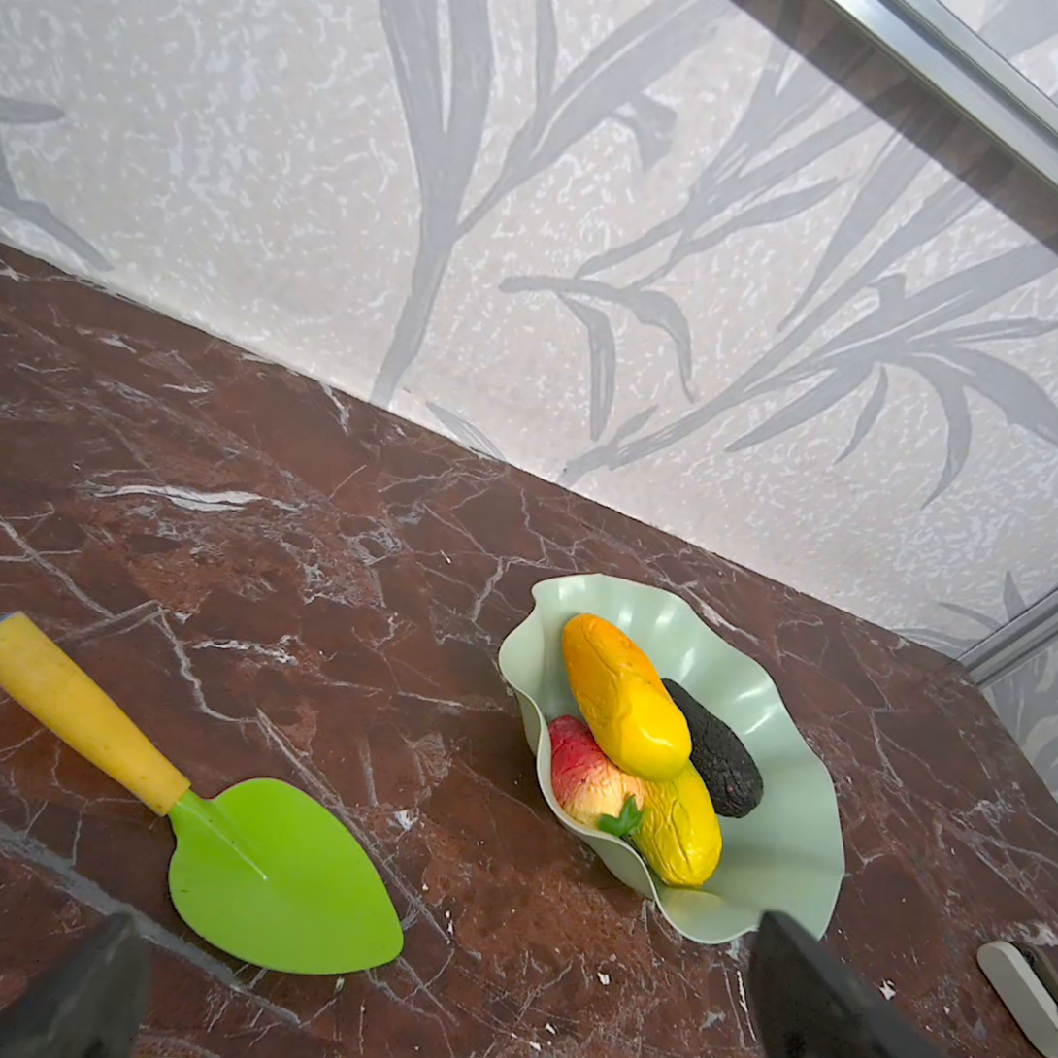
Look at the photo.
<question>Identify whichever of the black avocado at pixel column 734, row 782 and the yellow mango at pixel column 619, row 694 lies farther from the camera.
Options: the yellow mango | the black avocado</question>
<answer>the black avocado</answer>
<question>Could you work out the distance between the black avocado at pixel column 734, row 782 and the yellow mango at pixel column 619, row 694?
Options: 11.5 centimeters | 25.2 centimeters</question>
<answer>11.5 centimeters</answer>
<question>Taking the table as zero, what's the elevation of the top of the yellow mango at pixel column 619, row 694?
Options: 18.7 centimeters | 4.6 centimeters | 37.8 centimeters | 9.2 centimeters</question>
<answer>9.2 centimeters</answer>
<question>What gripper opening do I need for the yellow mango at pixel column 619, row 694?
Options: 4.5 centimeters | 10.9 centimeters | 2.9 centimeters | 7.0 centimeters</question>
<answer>4.5 centimeters</answer>
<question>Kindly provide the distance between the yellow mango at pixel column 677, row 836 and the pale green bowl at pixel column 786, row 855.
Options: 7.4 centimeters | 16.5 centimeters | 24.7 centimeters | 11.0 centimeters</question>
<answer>7.4 centimeters</answer>
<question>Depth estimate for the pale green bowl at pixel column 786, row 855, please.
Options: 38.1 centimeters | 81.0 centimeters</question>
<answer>38.1 centimeters</answer>
